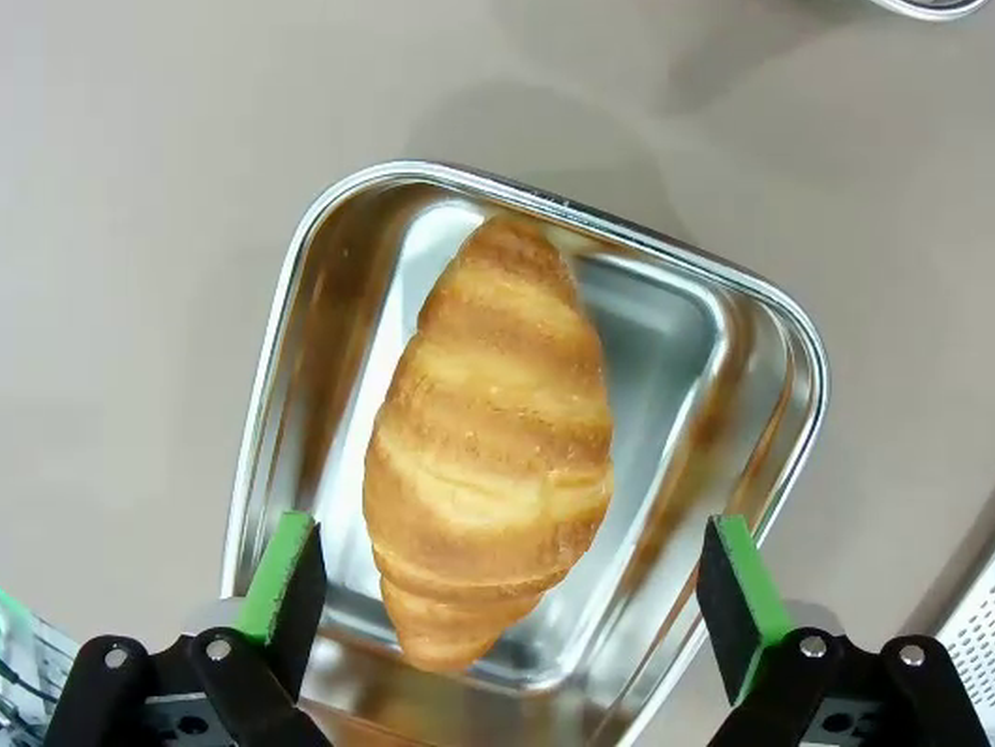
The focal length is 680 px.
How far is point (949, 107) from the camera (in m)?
0.174
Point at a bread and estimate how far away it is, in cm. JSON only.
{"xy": [489, 457], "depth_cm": 16.2}
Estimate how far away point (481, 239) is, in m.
0.170
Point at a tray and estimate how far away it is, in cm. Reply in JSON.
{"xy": [718, 376], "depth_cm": 19.5}
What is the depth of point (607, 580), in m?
0.214
